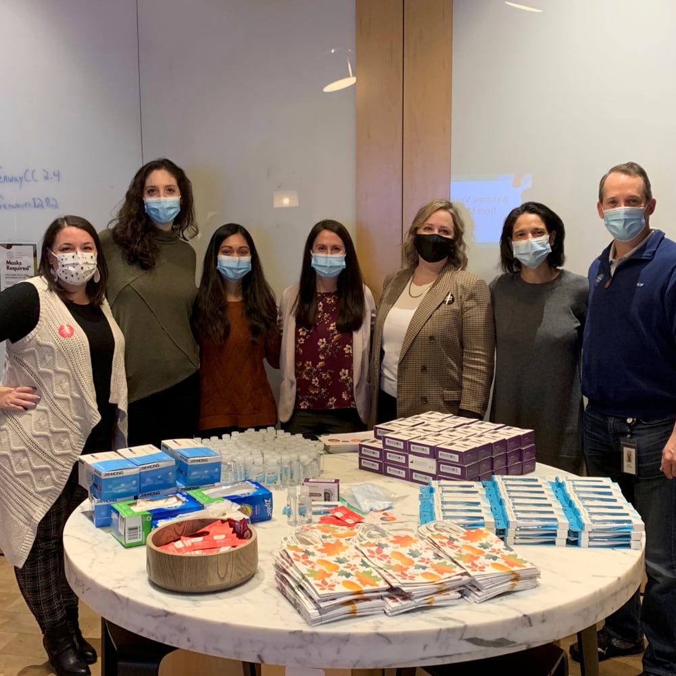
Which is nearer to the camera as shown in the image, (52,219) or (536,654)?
(536,654)

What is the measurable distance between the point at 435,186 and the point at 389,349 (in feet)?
2.99

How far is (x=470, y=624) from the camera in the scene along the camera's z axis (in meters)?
1.17

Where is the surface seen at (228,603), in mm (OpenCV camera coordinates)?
(-200, 487, 1234)

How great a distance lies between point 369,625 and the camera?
45.6 inches

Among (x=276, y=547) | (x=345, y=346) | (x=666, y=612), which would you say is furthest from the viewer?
(x=345, y=346)

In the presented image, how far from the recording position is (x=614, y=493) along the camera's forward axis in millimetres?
1693

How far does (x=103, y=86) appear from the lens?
142 inches

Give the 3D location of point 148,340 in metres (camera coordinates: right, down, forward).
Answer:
(-0.80, 0.01, 2.84)

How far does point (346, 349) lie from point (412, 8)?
1.67 meters

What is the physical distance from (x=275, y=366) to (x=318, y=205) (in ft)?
3.00

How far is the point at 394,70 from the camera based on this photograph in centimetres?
328

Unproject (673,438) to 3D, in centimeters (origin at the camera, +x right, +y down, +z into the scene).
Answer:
(105, 31, 210)

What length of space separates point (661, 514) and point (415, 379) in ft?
3.38

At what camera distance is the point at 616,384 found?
232 centimetres

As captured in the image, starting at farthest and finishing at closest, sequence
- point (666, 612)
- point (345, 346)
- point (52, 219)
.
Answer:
point (52, 219) > point (345, 346) > point (666, 612)

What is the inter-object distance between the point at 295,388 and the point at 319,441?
658 mm

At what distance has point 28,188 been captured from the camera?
368 centimetres

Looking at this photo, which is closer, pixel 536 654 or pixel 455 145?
pixel 536 654

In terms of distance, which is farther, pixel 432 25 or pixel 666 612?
pixel 432 25

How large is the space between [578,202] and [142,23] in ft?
7.95

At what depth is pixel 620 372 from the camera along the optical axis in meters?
2.31

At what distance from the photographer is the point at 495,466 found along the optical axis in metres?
1.95
